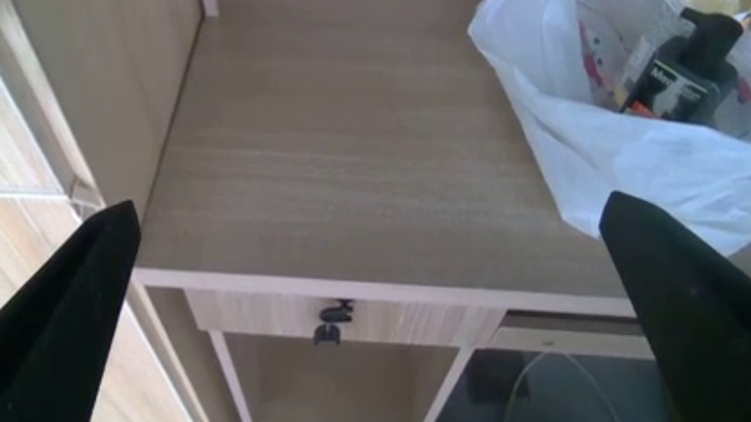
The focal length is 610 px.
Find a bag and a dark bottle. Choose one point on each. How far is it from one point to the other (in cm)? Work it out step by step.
Bag: at (575, 2), depth ≈ 59.0 cm
Dark bottle: at (684, 86), depth ≈ 47.0 cm
Gap in the image plane ≈ 11.7 cm
Depth gap = 59.0 − 47.0 = 12.0 cm
Total distance = √(gap in the image plane² + depth gap²) = √(11.7² + 12.0²) = 16.8 cm
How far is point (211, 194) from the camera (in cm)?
51.8
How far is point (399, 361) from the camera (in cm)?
105.0
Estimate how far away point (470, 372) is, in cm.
114.3
